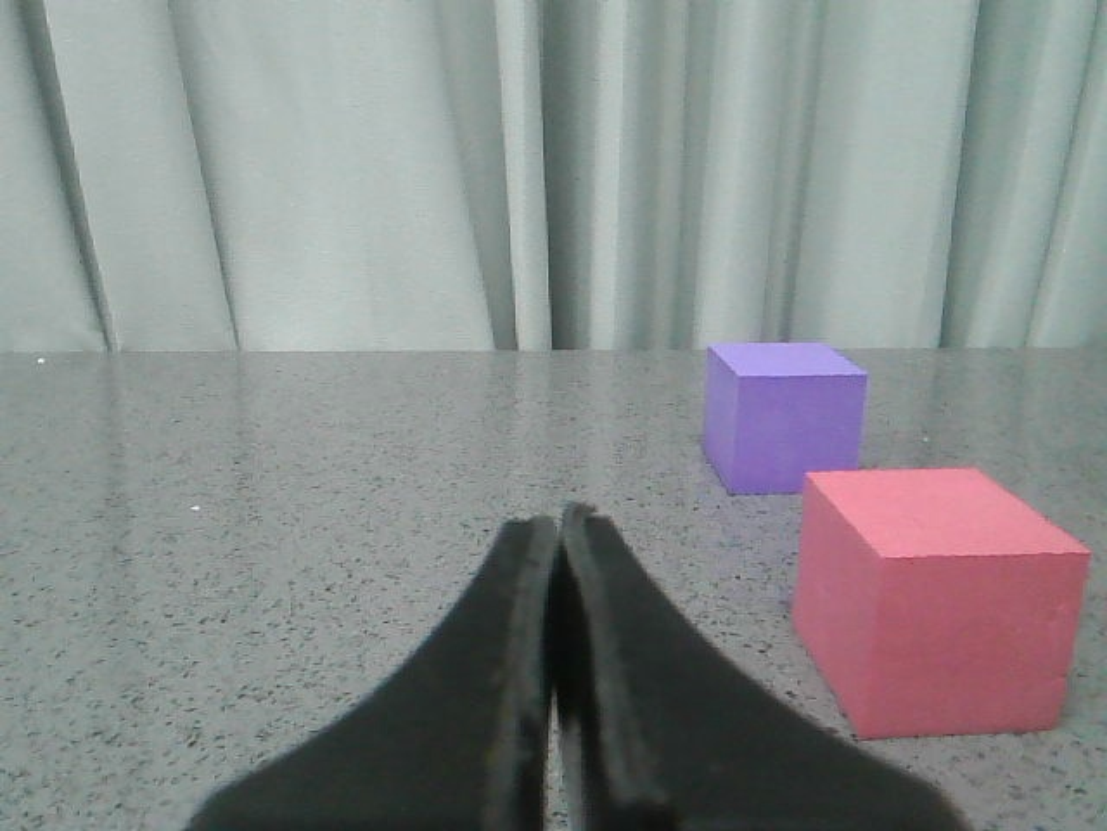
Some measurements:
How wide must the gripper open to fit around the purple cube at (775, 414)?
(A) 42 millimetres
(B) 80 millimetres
B

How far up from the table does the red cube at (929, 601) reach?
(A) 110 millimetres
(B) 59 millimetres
B

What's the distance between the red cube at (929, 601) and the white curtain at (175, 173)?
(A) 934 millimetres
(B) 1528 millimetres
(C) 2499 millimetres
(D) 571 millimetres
D

